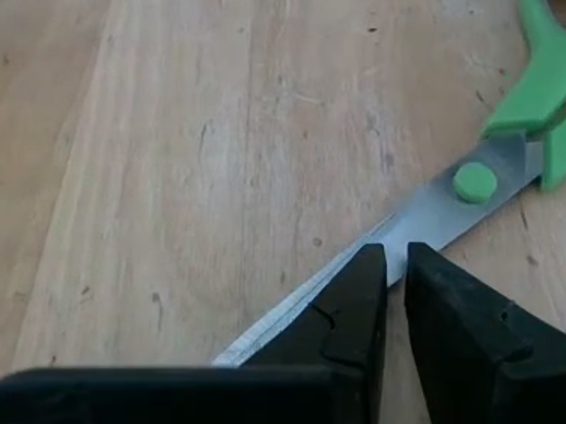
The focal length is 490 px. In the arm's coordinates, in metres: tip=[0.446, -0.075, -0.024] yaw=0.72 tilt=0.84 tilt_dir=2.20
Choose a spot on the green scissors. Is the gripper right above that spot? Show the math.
Green scissors: at (527, 152)
Where the gripper would land: (390, 260)
Gap right in the image ≈ 0.032 m
Gap up in the image ≈ 0.025 m
Image right, in the arm's axes = (cos(yaw), sin(yaw)) = (cos(0.72), sin(0.72)) = (0.752, 0.659)
Image up, in the arm's axes = (-sin(yaw), cos(yaw)) = (-0.659, 0.752)
Move = gap right × image right + gap up × image up = 0.032 × (0.752, 0.659) + 0.025 × (-0.659, 0.752) = (0.008, 0.040) m
New position = tip + move = (0.446, -0.075) + (0.008, 0.040) = (0.454, -0.035) m
Distance to move = √(0.008² + 0.040²) = 0.041 m
Lined up (within 0.02 m)? 0.041 ≥ 0.02, so no
